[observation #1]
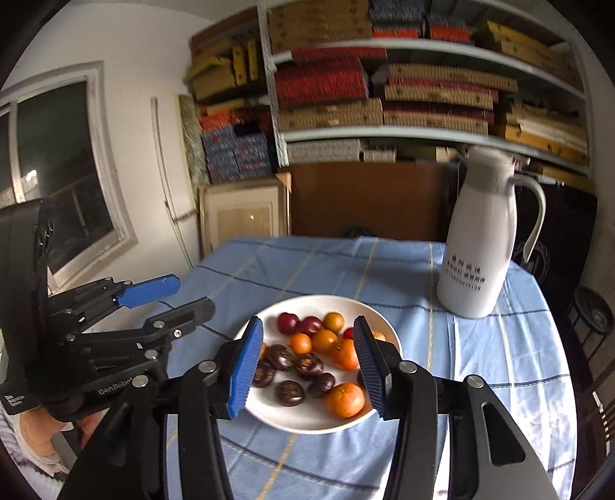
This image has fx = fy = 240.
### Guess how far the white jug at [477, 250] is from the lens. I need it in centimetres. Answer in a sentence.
From where the picture was taken, the white jug at [477, 250] is about 31.5 cm away.

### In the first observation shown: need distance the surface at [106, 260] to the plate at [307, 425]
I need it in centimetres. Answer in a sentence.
The distance of the surface at [106, 260] from the plate at [307, 425] is about 131.6 cm.

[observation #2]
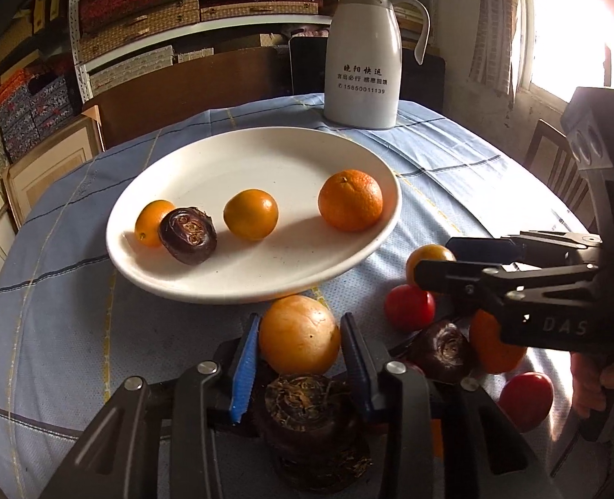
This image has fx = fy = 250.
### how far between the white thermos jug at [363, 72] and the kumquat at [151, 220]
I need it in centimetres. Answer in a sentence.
The segment joining the white thermos jug at [363, 72] and the kumquat at [151, 220] has a length of 36.9 cm.

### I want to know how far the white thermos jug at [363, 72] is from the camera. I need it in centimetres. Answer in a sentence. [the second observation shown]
The scene depth at the white thermos jug at [363, 72] is 32.0 cm.

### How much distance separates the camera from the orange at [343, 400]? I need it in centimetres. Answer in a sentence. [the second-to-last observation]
The orange at [343, 400] has a depth from the camera of 24.1 cm.

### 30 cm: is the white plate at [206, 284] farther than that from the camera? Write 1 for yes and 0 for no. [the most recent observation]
0

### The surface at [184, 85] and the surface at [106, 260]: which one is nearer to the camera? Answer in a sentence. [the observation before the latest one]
Of the surface at [184, 85] and the surface at [106, 260], nearest the camera position is the surface at [106, 260].

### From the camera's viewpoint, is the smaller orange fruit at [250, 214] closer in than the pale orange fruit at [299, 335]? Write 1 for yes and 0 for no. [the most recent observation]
0

